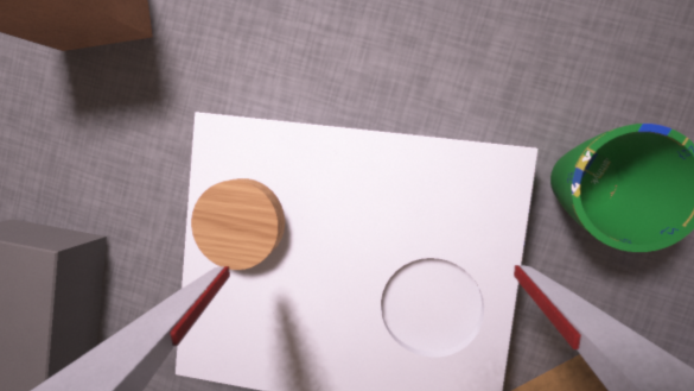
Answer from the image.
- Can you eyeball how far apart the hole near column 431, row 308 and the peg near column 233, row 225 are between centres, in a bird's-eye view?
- 10 cm.
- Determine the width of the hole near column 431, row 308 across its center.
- 5 cm.
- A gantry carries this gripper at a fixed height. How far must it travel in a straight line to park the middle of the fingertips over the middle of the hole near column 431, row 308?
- 4 cm.
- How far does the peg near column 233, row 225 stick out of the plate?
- 1 cm.
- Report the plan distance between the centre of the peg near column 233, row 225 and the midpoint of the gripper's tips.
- 6 cm.
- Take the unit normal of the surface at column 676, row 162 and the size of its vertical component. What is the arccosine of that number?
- 78°.
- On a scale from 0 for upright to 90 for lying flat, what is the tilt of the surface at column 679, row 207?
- 11°.
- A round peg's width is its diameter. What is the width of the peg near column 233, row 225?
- 4 cm.
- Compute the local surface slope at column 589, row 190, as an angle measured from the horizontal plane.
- 0°.
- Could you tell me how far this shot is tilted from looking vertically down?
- 11°.
